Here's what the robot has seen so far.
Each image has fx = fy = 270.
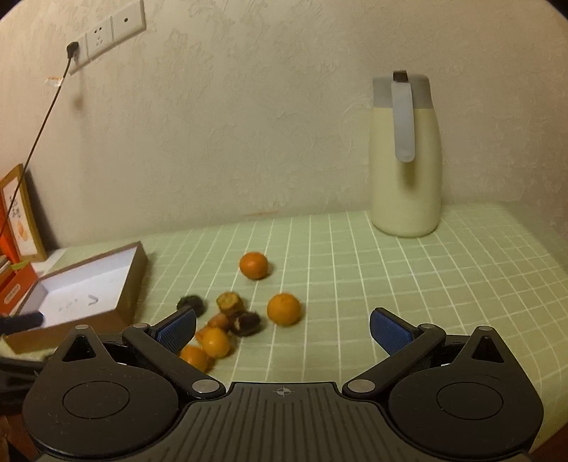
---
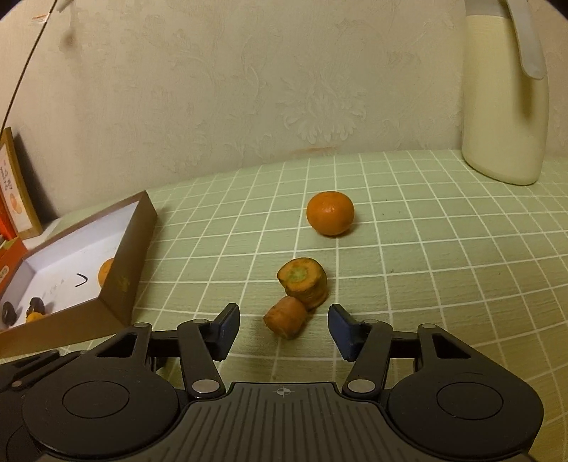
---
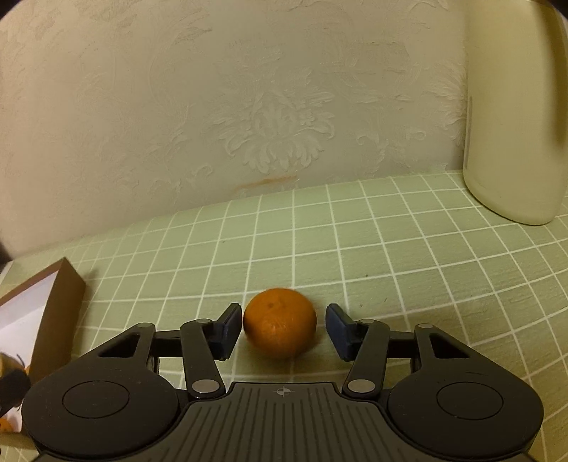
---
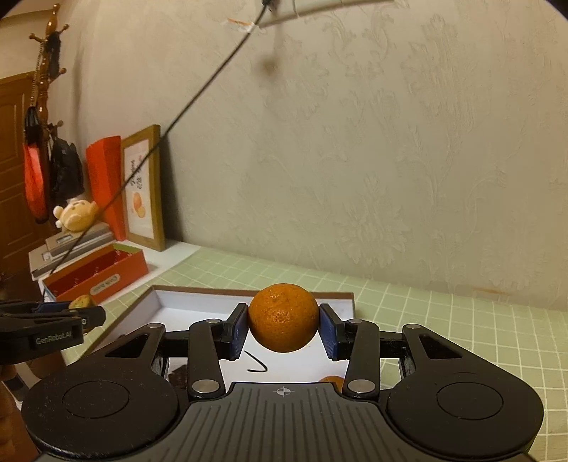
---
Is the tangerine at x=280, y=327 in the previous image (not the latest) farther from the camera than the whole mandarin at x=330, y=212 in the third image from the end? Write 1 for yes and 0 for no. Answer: 0
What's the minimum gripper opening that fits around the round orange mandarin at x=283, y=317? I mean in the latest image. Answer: 3.3 centimeters
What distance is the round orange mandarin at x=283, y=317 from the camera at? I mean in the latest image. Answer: 11.5 centimeters
